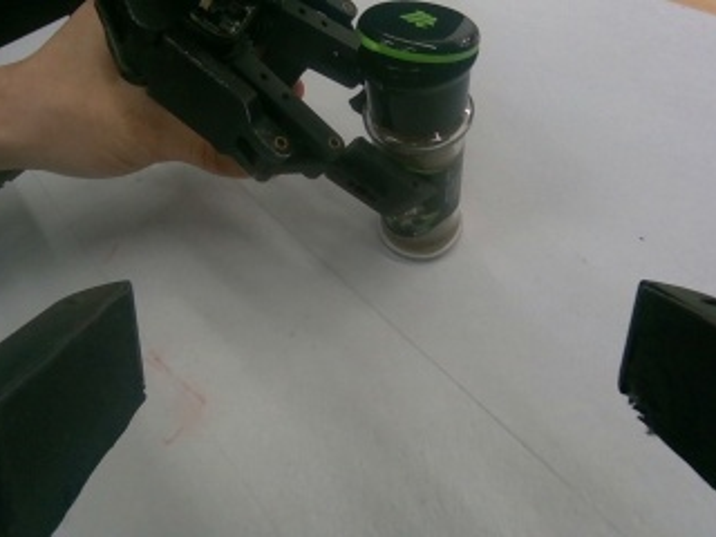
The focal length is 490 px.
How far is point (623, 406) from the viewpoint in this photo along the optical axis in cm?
19.8

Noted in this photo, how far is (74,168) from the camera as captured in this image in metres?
0.205

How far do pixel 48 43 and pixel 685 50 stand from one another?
0.348 m

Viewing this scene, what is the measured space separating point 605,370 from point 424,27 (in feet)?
0.501

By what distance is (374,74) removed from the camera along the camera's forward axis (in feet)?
0.528

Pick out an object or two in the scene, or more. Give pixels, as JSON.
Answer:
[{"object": "small glass jar", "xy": [417, 124]}]

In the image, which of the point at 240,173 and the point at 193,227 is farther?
the point at 193,227

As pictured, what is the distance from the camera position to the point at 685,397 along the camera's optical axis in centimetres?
8.1

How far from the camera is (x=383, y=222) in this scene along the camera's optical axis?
23.9 cm

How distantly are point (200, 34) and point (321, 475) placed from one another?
16.7 centimetres

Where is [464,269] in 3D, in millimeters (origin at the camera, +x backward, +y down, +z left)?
(-239, 1, -51)

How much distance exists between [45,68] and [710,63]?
35.3 cm

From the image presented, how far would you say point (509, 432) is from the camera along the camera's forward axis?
0.196 metres

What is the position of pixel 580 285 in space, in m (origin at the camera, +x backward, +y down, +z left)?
(-0.228, 0.008, -0.102)

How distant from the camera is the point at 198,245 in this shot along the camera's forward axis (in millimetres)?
264

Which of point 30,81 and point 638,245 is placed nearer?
point 30,81

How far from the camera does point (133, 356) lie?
0.083 m

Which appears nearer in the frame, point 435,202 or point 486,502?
point 486,502
